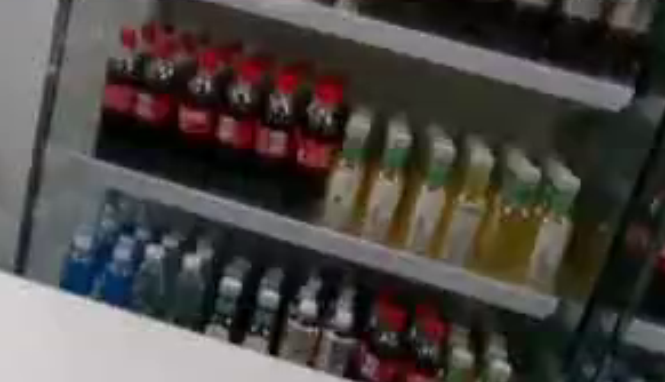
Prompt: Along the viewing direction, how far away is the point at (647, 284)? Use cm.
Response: The point at (647, 284) sits about 135.0 cm away.

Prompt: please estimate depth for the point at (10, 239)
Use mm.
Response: That's 2004 mm.

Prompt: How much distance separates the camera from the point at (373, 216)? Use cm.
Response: 133.5 cm.

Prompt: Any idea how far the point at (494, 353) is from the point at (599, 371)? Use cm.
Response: Roughly 22.1 cm in a straight line.

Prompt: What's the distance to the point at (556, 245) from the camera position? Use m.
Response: Roughly 1.329 m from the viewpoint.

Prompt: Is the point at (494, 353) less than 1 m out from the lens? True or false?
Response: False

